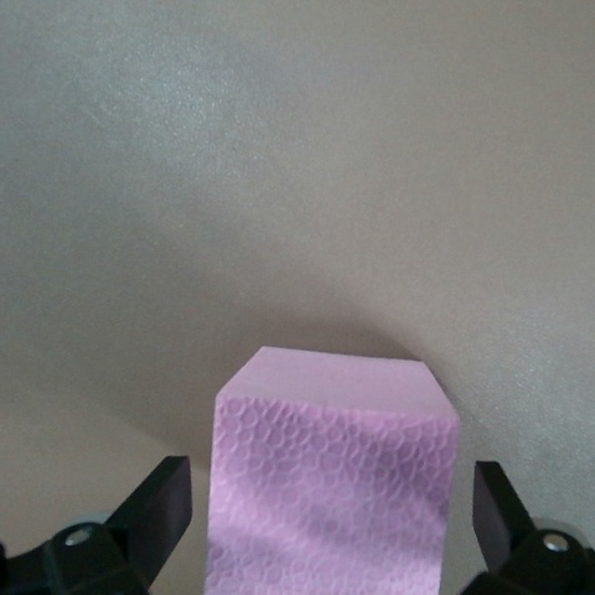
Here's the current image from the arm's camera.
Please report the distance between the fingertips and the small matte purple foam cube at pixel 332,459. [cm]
About 5.0 centimeters.
